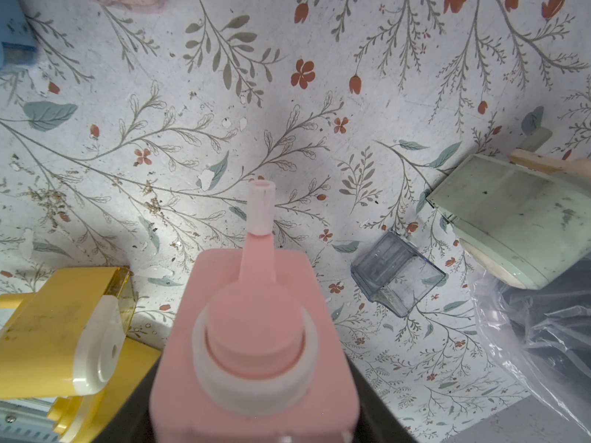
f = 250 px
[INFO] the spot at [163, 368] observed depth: 2.6 in.
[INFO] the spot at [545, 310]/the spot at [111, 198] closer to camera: The spot at [111, 198].
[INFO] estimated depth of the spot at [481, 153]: 9.2 in.
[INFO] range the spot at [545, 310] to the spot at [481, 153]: 5.1 in.
